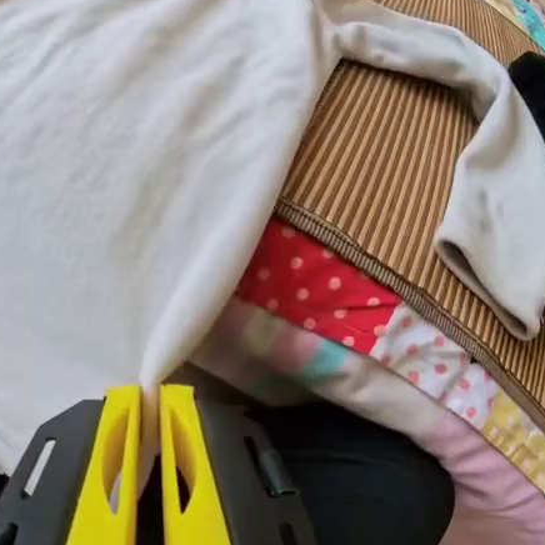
At what distance from the camera does the spot at pixel 368,436 appear? Use m. Answer: 0.246 m.
At what distance from the camera does the spot at pixel 388,296 appear? Use m. Answer: 0.245 m.
At what distance from the camera does the spot at pixel 396,390 appear? Use m. Answer: 0.242 m.
At what distance from the camera does the spot at pixel 274,294 appear? Use m. Answer: 0.243 m.
At what distance from the camera does the spot at pixel 331,394 appear? Use m. Answer: 0.243 m.
At what distance from the camera does the spot at pixel 275,318 appear? Use m. Answer: 0.243 m.
